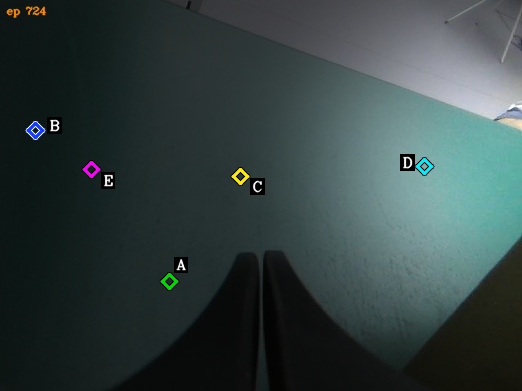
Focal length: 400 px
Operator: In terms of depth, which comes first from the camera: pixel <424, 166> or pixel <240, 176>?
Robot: pixel <240, 176>
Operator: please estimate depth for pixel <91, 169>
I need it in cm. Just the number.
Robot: 33.9
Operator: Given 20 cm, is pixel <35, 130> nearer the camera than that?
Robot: no
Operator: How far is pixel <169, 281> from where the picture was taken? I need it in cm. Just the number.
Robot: 31.1
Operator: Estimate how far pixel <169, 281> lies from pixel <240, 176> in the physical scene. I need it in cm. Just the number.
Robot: 13.3
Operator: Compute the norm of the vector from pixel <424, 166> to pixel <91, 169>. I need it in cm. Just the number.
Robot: 42.1
